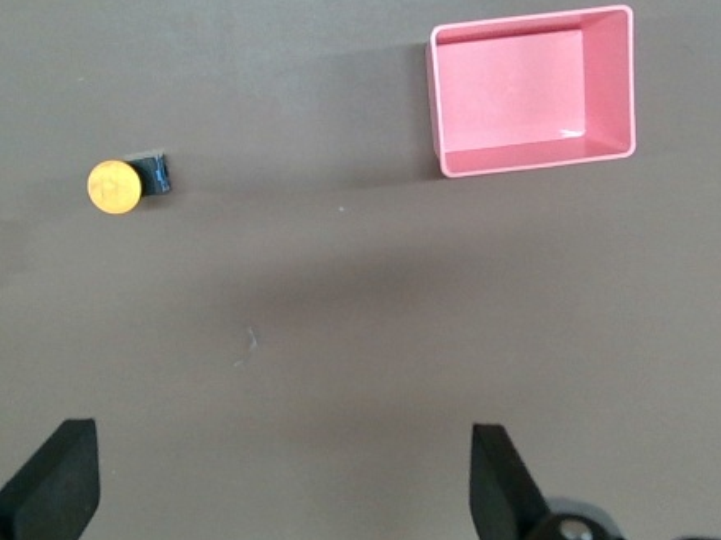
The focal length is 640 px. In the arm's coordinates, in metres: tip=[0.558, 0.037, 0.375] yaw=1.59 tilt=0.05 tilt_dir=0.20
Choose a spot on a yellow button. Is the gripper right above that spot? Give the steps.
Yellow button: pixel (115, 189)
Where the gripper would land: (310, 204)
Error right in the image ≈ -0.137 m
Error up in the image ≈ 0.027 m
Image right, in the arm's axes = (cos(yaw), sin(yaw)) = (cos(1.59), sin(1.59)) = (-0.019, 1.000)
Image up, in the arm's axes = (-sin(yaw), cos(yaw)) = (-1.000, -0.019)
Move = error right × image right + error up × image up = -0.137 × (-0.019, 1.000) + 0.027 × (-1.000, -0.019) = (-0.024, -0.138) m
Goal = tip + move = (0.558, 0.037) + (-0.024, -0.138) = (0.534, -0.101) m
Length of the move = √((-0.024)² + (-0.138)²) = 0.140 m
Lined up (within 0.02 m)? 0.140 ≥ 0.02, so no
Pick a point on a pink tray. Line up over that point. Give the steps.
Pink tray: pixel (531, 91)
Where the gripper would land: (310, 204)
Error right in the image ≈ 0.183 m
Error up in the image ≈ 0.093 m
Image right, in the arm's axes = (cos(yaw), sin(yaw)) = (cos(1.59), sin(1.59)) = (-0.019, 1.000)
Image up, in the arm's axes = (-sin(yaw), cos(yaw)) = (-1.000, -0.019)
Move = error right × image right + error up × image up = 0.183 × (-0.019, 1.000) + 0.093 × (-1.000, -0.019) = (-0.096, 0.181) m
Goal = tip + move = (0.558, 0.037) + (-0.096, 0.181) = (0.462, 0.218) m
Length of the move = √((-0.096)² + 0.181²) = 0.205 m
Lined up already (within 0.02 m)? 0.205 ≥ 0.02, so no
